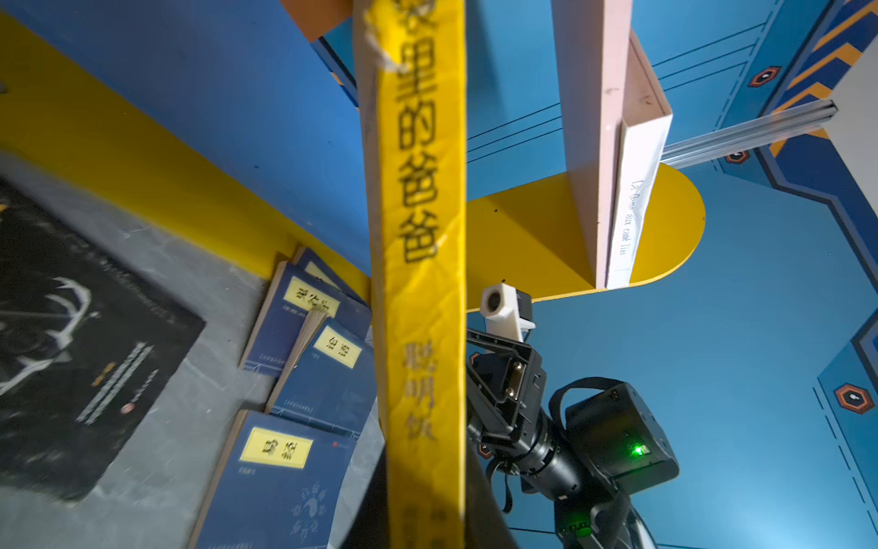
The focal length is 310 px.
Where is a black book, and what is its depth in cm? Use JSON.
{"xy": [99, 336], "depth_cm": 24.5}
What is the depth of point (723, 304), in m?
0.654
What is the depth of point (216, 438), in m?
0.321
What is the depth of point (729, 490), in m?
0.571
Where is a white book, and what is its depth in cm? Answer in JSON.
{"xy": [647, 115], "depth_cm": 19.5}
